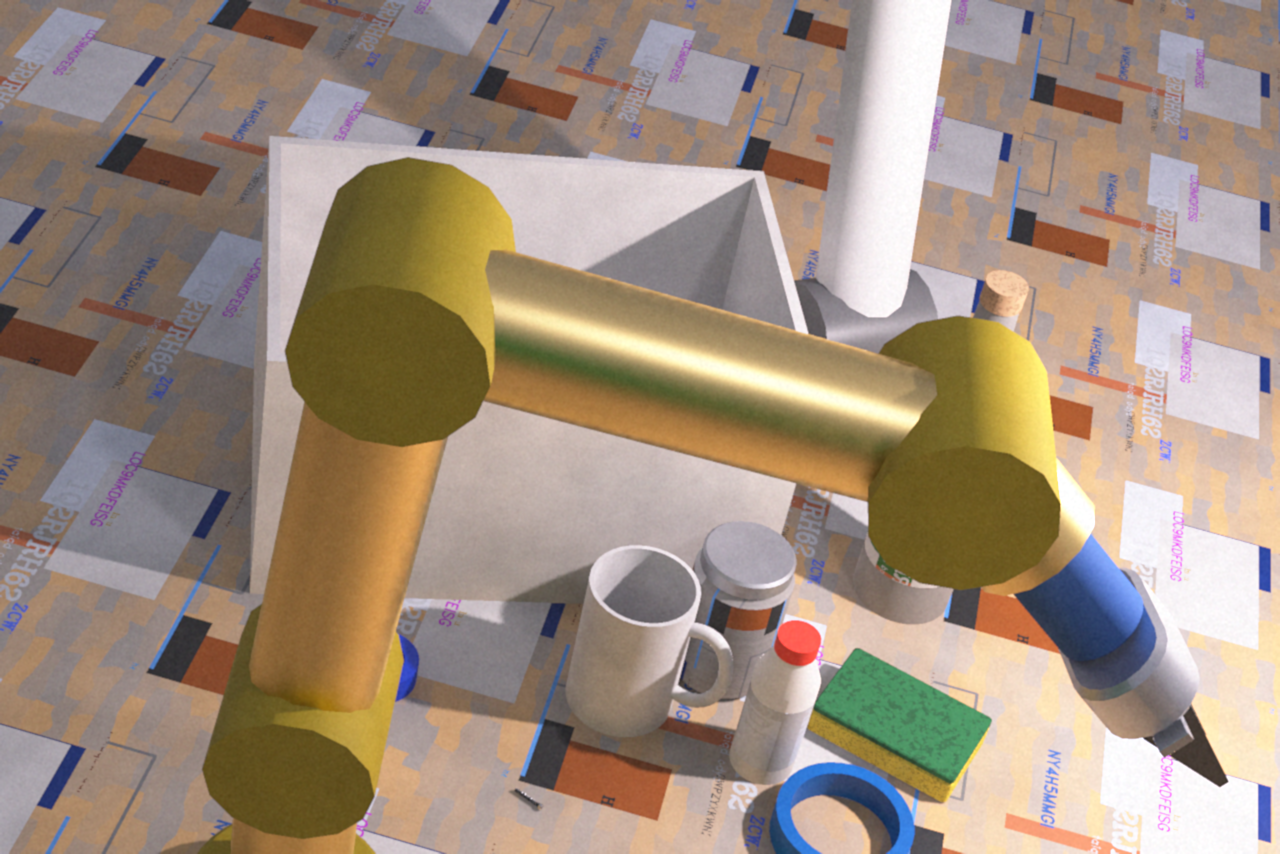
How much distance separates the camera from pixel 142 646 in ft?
5.009

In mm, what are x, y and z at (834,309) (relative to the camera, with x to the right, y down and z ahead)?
(152, -92, 1716)

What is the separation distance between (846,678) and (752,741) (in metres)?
0.109

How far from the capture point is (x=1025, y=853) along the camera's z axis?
4.988 feet

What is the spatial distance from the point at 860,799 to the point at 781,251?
0.407 metres

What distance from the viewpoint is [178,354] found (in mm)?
1764

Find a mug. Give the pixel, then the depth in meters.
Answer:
(635, 655), 1.483 meters

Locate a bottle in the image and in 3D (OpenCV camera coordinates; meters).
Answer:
[778, 705], at (0.093, 0.187, 1.474)

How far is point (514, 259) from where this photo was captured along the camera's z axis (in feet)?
3.429

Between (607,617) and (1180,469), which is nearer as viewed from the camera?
(607,617)

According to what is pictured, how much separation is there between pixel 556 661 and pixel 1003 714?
1.094ft

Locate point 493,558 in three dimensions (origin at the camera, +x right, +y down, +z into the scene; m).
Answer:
(-0.106, 0.095, 1.587)

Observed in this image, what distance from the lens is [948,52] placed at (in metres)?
2.338

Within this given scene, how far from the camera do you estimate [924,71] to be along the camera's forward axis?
1.630m

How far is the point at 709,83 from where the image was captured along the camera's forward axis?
2210mm

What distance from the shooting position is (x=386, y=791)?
1467 mm

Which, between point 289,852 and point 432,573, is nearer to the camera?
point 289,852

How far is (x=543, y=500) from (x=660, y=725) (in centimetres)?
18.0
